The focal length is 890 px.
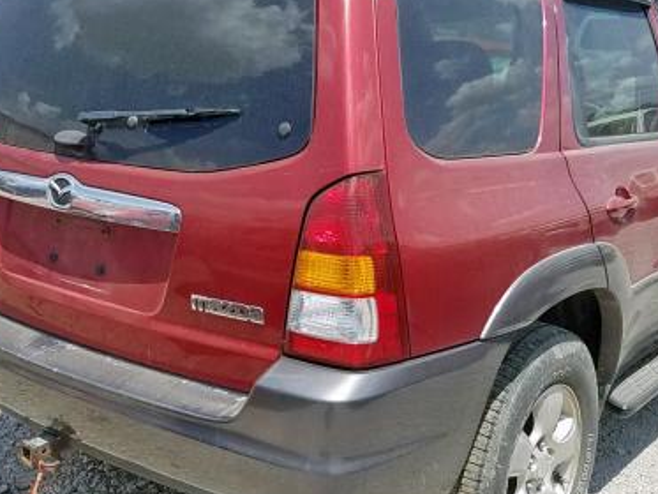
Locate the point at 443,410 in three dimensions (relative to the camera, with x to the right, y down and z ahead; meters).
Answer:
(0.28, 0.40, 2.17)

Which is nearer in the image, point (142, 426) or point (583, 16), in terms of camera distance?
point (142, 426)

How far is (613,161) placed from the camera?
9.33 ft

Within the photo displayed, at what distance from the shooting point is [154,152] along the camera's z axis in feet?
7.28

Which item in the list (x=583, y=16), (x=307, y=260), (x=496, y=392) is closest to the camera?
(x=307, y=260)

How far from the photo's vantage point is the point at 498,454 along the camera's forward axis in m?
2.36

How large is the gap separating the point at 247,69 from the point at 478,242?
0.71 m

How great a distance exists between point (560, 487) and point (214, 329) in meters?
1.31

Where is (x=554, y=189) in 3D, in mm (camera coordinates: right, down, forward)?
(644, -164, 2519)

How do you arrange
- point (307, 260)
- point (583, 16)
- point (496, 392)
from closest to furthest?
1. point (307, 260)
2. point (496, 392)
3. point (583, 16)

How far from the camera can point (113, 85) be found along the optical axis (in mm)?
2328

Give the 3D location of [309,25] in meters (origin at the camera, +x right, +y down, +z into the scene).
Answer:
(-0.05, -0.52, 2.09)

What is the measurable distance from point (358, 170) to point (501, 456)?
35.9 inches

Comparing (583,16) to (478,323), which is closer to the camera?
(478,323)

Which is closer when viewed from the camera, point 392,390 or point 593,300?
point 392,390

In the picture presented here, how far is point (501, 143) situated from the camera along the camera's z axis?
2.41 metres

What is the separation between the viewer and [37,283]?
2.50m

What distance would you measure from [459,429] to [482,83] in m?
0.92

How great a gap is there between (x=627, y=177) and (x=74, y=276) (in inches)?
69.4

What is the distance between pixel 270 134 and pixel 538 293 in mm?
868

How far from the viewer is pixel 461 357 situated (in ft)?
7.17

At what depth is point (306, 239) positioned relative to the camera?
79.3 inches

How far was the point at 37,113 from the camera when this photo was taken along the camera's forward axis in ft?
8.23
